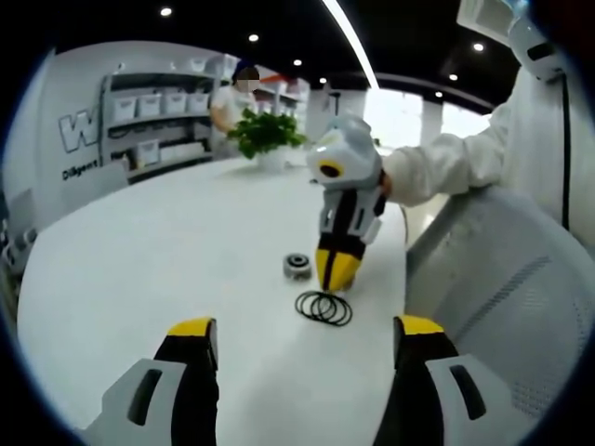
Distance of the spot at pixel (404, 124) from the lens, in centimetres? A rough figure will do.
410 cm
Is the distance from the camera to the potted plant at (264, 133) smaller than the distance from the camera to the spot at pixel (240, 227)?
Nope
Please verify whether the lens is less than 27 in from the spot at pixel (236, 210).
Yep
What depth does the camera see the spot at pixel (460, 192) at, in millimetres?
244 mm
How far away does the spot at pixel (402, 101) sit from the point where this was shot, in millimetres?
3871 mm
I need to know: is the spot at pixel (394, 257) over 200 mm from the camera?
Yep
